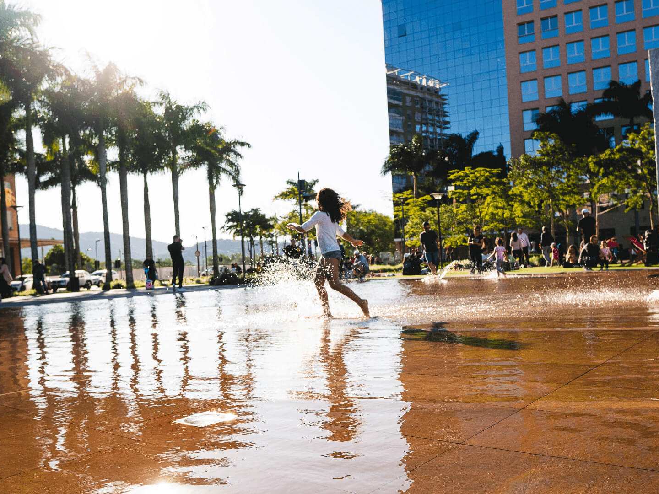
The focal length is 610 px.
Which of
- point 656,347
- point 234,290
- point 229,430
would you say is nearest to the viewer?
point 229,430

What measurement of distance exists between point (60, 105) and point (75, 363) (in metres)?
32.9

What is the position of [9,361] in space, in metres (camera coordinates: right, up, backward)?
(-2.98, -1.07, -5.84)

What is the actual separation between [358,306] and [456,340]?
15.2 feet

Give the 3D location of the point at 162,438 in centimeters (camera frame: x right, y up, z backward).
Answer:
(-76, -87, -282)

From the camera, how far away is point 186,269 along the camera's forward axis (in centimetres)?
7670

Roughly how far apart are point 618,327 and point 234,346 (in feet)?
11.6

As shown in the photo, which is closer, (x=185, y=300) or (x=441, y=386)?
(x=441, y=386)

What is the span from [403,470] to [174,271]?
2190 centimetres

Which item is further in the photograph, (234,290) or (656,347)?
(234,290)

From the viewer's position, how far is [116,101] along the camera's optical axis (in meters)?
34.8

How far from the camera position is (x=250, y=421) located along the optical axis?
300 centimetres

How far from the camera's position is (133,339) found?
23.3 ft

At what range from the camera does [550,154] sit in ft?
152

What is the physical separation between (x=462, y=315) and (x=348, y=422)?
16.3 feet

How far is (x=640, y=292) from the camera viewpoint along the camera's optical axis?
9.32 m

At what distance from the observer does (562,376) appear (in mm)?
3517

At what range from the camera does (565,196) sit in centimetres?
4491

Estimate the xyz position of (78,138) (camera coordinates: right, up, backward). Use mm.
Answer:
(-14048, 6078, -34976)

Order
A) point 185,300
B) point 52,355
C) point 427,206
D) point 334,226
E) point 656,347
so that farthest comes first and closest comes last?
point 427,206
point 185,300
point 334,226
point 52,355
point 656,347

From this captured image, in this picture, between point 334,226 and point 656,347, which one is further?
point 334,226

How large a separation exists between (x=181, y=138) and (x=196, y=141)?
4.22 ft

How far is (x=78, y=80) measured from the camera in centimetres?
3390
